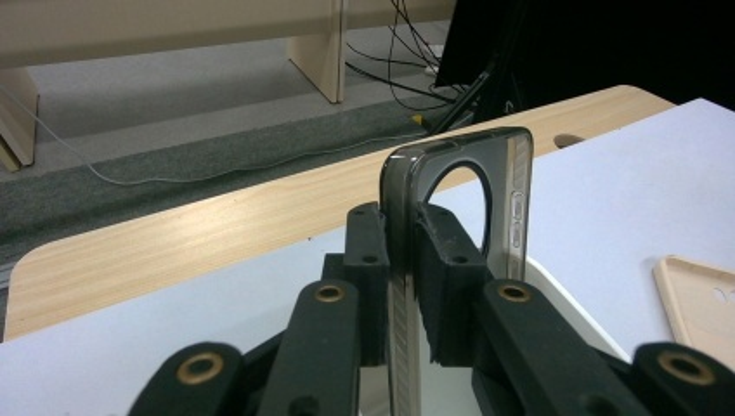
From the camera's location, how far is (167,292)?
0.246 metres

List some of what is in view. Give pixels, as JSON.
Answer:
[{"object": "case", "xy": [486, 186]}]

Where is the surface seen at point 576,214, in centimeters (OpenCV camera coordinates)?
(18.5, 0.5, 33.1)

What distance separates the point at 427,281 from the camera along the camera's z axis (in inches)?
3.48

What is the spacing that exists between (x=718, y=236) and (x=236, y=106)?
166.2 centimetres

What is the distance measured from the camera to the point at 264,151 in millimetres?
1434

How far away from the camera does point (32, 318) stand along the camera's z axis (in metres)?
0.248

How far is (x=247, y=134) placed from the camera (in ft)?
4.957

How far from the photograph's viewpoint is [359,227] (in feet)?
0.312

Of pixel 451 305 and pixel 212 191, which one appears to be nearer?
pixel 451 305

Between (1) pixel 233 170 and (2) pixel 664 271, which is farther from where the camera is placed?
(1) pixel 233 170

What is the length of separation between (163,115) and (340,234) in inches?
62.20

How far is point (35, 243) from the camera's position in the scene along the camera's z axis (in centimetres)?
107.2

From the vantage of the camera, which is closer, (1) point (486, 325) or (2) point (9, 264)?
(1) point (486, 325)

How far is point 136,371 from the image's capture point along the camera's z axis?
20.8 cm

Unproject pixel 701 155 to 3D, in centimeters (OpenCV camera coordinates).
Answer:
(37.4, -6.0, 41.8)

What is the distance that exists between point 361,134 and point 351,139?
2.36 inches

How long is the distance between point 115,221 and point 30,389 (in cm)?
112.1
